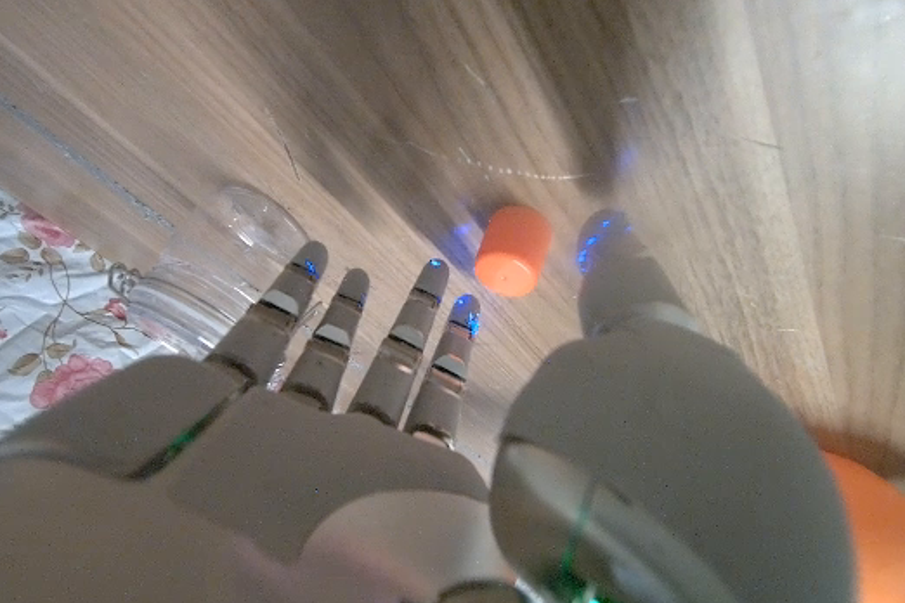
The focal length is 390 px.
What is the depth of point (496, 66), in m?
0.117
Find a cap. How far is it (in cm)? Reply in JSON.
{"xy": [507, 252], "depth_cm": 14.6}
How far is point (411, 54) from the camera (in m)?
0.124
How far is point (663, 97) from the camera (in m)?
0.105
